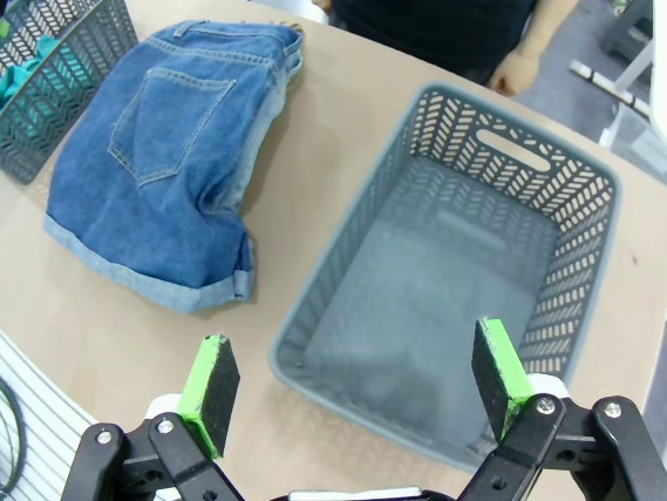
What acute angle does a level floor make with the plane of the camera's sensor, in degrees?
18 deg
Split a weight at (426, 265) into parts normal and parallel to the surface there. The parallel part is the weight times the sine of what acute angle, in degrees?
1 deg
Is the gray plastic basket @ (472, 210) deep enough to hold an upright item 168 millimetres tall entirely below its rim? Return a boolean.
False
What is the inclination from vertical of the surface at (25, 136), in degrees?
4 deg
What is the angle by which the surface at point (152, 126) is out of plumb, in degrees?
87 deg
